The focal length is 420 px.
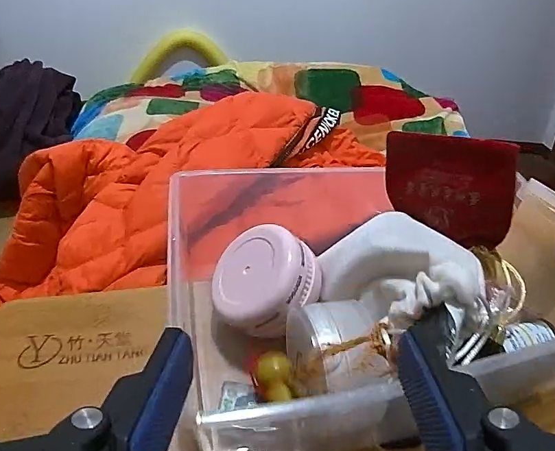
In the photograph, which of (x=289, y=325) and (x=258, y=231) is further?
(x=258, y=231)

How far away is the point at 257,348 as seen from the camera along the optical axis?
24.0 cm

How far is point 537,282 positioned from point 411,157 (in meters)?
0.10

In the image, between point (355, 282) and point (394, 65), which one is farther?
point (394, 65)

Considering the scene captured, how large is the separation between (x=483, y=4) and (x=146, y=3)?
1.57 meters

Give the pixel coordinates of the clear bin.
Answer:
[297,413]

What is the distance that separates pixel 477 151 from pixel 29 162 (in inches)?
17.34

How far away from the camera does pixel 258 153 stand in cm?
37.9

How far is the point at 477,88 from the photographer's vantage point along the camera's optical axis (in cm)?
200.0

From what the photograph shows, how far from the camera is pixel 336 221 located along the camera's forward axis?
28.9 centimetres

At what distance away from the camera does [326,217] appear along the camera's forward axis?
0.934 feet

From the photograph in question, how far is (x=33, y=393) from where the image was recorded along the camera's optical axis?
0.649 feet

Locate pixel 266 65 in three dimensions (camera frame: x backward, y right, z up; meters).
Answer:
(-1.061, -0.032, 0.424)

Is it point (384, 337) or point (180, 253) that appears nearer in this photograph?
point (384, 337)

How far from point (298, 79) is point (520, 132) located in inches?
76.28

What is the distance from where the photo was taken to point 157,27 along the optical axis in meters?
1.53

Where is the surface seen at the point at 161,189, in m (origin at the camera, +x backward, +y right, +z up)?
(-0.340, -0.096, 0.030)

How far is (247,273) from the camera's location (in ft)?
0.74
